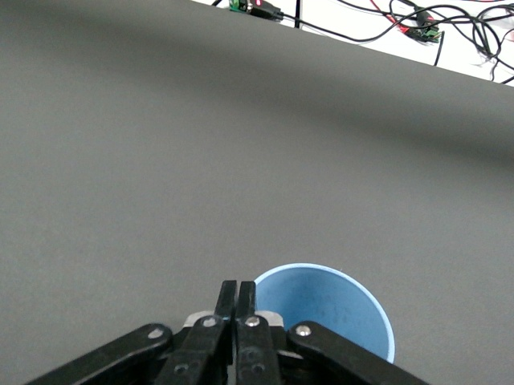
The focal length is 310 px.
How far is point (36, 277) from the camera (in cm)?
24.0
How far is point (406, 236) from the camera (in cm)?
33.2
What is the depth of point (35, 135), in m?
0.30
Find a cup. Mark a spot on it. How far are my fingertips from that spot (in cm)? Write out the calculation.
Where the fingertips would meet: at (239, 313), depth: about 16.4 cm
Cup: at (302, 292), depth: about 19.3 cm
Forward = object depth - fingertip depth = 19.3 - 16.4 = 2.9 cm
Right of the fingertips: about 3.7 cm
Down from the fingertips: about -0.2 cm
Total distance = sqrt(forward^2 + right^2 + down^2) = sqrt(2.9^2 + 3.7^2 + (-0.2)^2) = 4.7 cm
